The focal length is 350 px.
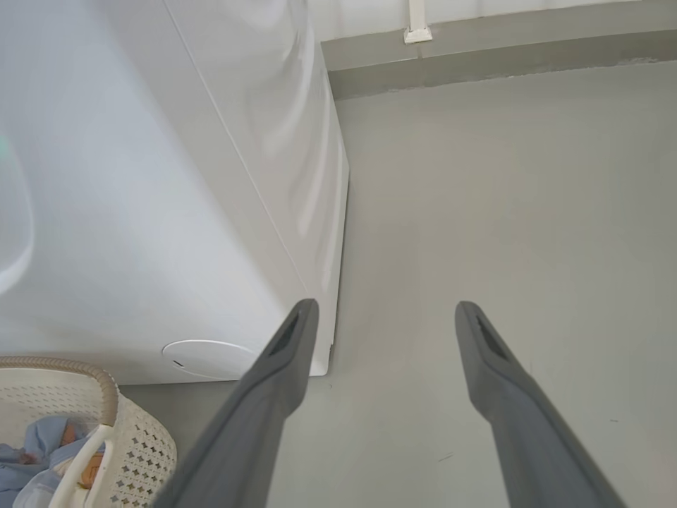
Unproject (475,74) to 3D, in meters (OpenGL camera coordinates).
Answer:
(0.327, 0.430, -0.797)

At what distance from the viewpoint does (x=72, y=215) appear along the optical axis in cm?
22.4

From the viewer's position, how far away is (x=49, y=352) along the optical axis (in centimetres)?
38.8

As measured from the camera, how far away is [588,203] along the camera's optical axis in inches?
19.22

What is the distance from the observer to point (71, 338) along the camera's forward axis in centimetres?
35.6

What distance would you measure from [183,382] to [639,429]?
19.86 inches

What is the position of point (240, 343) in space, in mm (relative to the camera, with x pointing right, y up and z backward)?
(-92, -85, -344)

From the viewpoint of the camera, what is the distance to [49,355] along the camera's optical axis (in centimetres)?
39.4

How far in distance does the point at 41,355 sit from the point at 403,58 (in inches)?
33.48

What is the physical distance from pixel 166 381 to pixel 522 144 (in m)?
0.676

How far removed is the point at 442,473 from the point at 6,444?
469 mm

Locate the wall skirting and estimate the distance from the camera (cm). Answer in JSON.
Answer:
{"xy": [560, 50], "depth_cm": 73.3}

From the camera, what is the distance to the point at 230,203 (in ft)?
0.737

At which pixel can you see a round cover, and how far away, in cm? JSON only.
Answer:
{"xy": [206, 358], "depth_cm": 37.7}

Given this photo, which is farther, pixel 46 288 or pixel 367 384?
pixel 367 384

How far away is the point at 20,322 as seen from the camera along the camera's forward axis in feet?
1.109

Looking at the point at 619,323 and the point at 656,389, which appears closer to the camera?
the point at 656,389

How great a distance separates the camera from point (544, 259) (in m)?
0.444

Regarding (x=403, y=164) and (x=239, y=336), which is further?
(x=403, y=164)
